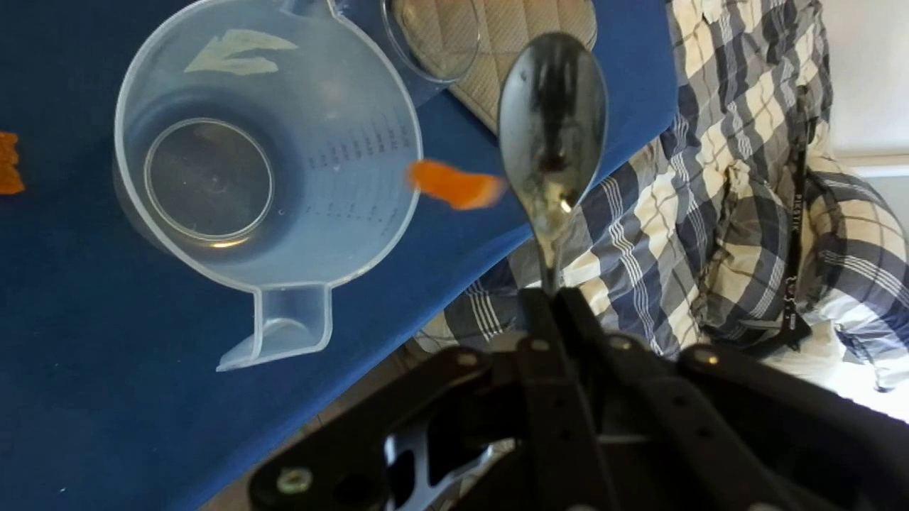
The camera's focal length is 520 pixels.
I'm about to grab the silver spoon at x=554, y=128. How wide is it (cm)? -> 3.2 cm.
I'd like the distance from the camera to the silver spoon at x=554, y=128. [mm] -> 165 mm.
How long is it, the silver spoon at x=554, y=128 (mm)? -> 74 mm.
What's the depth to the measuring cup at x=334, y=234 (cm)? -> 30.8 cm.
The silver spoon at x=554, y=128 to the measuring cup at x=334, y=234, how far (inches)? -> 7.0 in.
